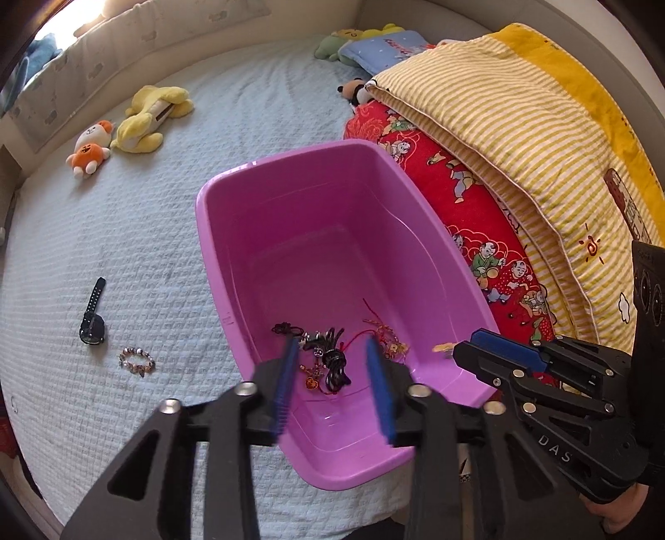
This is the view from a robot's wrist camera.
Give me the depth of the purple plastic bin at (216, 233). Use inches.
10 inches

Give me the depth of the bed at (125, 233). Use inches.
16 inches

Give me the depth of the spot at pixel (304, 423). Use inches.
11 inches

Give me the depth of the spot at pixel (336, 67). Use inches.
28 inches

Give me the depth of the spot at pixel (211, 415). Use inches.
3 inches

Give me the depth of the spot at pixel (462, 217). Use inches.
12 inches

